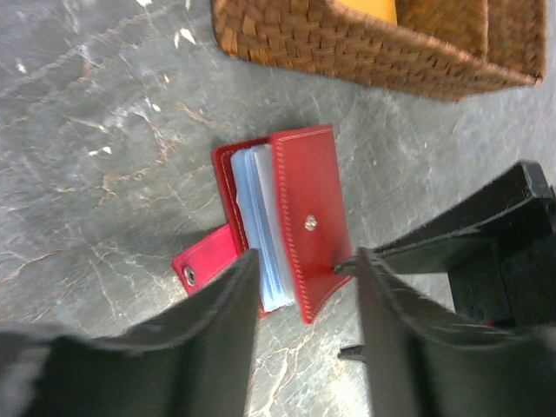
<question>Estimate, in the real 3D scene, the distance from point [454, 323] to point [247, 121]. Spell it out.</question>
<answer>Seven inches.</answer>
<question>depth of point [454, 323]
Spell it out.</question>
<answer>Three inches.</answer>
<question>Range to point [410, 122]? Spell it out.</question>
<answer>Twelve inches.</answer>
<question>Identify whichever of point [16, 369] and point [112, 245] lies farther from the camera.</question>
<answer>Point [112, 245].</answer>
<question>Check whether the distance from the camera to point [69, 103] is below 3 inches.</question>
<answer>No.</answer>
